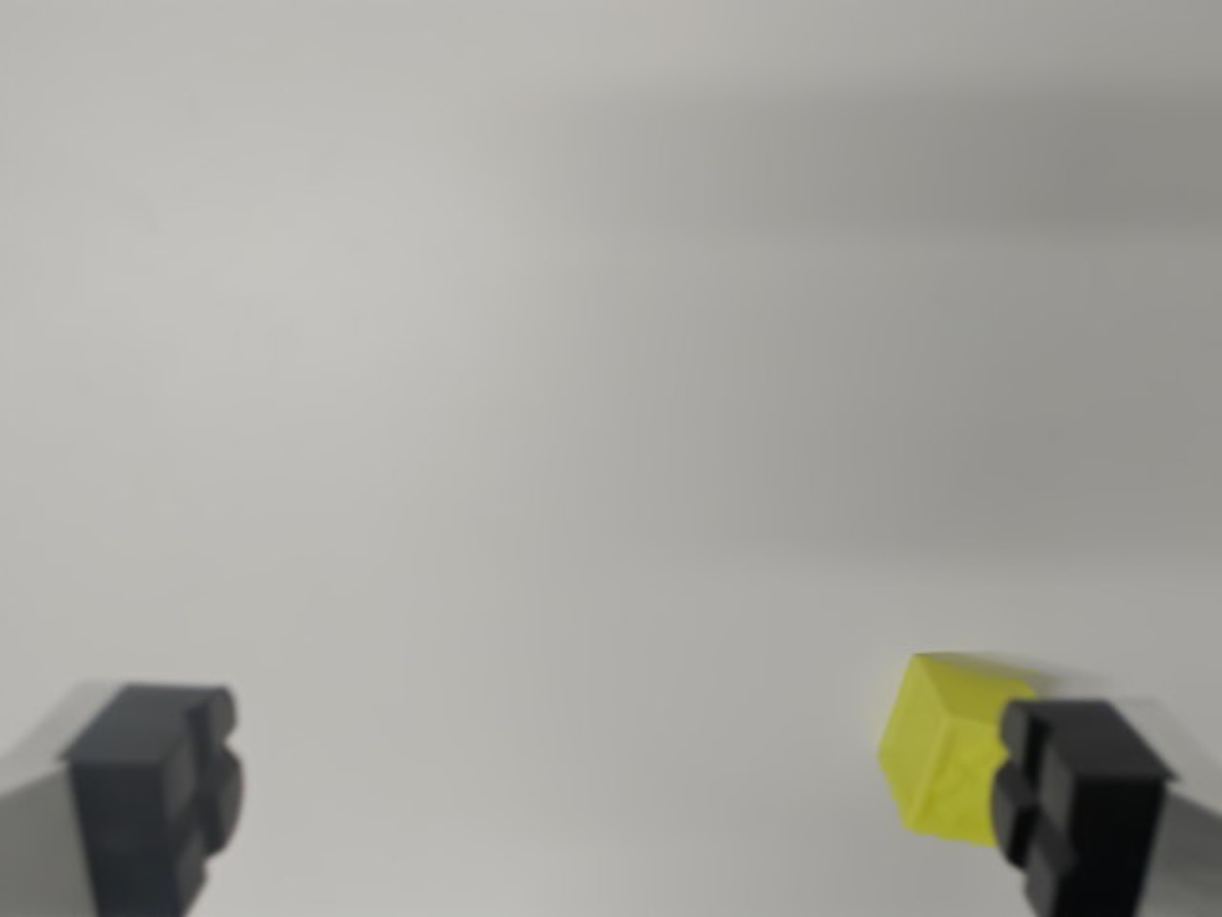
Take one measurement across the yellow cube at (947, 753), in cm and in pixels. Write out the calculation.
Actual span ≈ 8.0 cm
Edges: (926, 834), (973, 661)
Apparent span = √((973 - 926)² + (834 - 661)²) = 179 px
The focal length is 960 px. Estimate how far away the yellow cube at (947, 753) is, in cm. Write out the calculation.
Depth = focal length × actual span / apparent span = 960 × 8.0 / 179 = 42.9 cm
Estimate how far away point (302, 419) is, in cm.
41.5
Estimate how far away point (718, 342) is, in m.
0.398
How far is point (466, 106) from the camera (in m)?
0.377
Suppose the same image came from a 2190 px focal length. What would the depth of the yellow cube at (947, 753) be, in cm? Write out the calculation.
Depth = focal length × actual span / apparent span = 2190 × 8.0 / 179 = 97.9 cm
